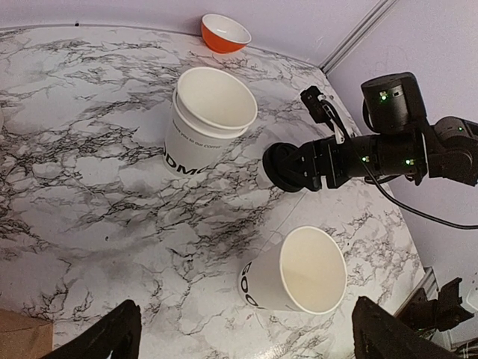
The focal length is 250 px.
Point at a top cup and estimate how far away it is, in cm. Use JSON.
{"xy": [218, 100], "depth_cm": 27.9}
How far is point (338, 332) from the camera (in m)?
0.324
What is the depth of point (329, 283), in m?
0.239
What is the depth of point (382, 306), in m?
0.393
